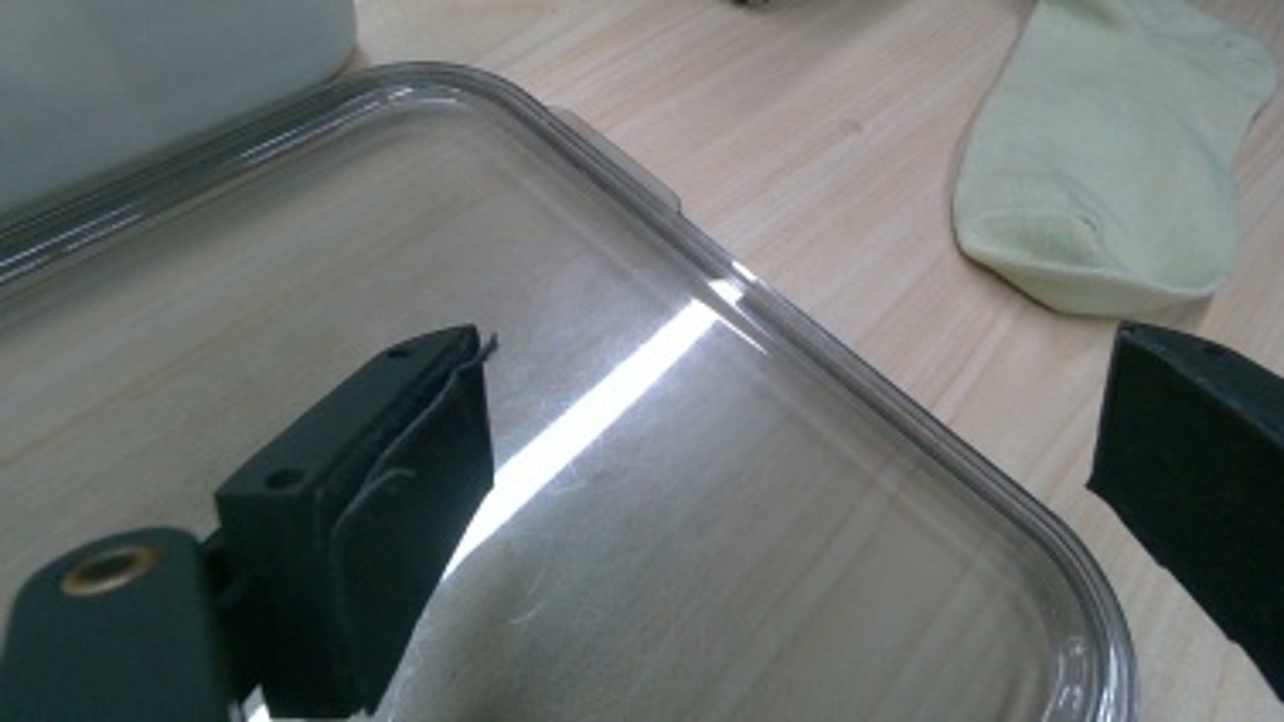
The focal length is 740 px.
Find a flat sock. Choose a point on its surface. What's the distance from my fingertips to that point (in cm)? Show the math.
Where the fingertips would meet: at (790, 355), depth ≈ 11.2 cm
Flat sock: at (1112, 144), depth ≈ 22.3 cm
Ahead = object depth - fingertip depth = 22.3 - 11.2 = 11.1 cm
Right of the fingertips ≈ 10.9 cm
Down from the fingertips ≈ -5.8 cm
Total distance = √(ahead² + right² + down²) = √(11.1² + 10.9² + (-5.8)²) = 16.6 cm
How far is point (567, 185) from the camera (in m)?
0.172
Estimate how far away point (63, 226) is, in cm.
14.0
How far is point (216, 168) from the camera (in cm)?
15.5
